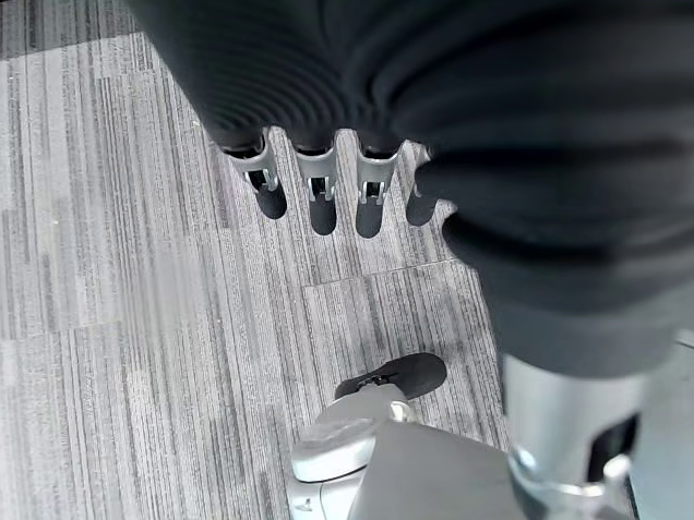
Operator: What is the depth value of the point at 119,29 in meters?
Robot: 0.645 m.
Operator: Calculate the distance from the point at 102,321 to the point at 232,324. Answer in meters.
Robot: 0.214 m.
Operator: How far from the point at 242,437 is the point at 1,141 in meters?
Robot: 0.669 m.
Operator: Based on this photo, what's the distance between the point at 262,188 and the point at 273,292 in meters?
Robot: 0.411 m.
